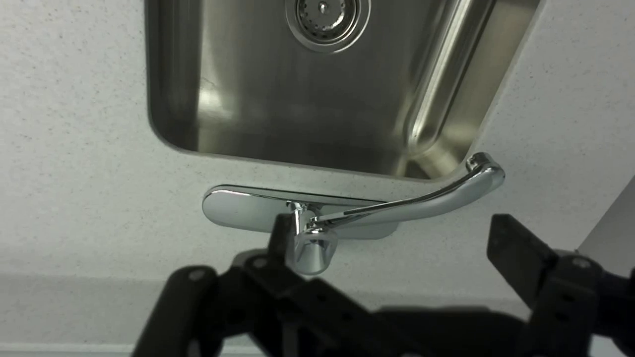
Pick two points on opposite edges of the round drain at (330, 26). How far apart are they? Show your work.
Real span ≈ 11.1 cm
Edges: (289, 26), (365, 26)
Apparent span = 365 - 289 = 76 px
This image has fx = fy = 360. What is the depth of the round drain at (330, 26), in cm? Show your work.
Depth = focal length × real span / apparent span = 360 × 11.1 / 76 = 52.6 cm
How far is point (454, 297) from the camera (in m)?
0.606
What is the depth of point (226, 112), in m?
0.547
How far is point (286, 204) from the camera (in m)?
0.452
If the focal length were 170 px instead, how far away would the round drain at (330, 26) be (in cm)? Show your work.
Depth = focal length × real span / apparent span = 170 × 11.1 / 76 = 24.8 cm
